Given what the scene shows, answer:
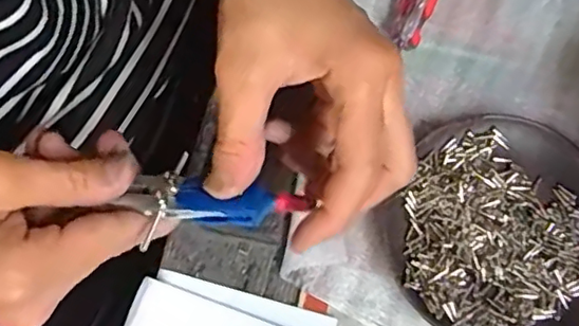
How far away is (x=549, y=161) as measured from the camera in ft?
1.026

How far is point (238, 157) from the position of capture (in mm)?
252

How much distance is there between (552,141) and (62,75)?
0.272 metres

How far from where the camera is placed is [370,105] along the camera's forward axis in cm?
23.4

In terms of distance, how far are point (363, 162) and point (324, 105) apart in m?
0.060

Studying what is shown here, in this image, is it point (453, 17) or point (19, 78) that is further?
point (453, 17)

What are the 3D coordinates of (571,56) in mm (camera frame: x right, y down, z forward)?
(159, -60, 333)

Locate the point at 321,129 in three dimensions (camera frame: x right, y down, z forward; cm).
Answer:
(1.5, -1.6, 29.0)

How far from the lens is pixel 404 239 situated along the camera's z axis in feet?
0.999

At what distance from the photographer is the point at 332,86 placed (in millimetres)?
242

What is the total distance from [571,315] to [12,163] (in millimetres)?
257

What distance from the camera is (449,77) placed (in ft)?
1.123

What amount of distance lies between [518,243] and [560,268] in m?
0.024

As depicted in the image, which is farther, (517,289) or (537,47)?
(537,47)

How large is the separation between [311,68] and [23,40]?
0.147 m

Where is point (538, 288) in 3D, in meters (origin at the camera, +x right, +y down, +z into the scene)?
(0.123, 0.062, 0.294)

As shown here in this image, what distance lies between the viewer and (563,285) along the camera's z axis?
0.294 m

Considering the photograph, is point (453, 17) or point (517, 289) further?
point (453, 17)

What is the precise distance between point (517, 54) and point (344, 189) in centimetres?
16.5

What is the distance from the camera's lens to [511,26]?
34.7 centimetres

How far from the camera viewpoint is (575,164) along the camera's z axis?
30.9 centimetres
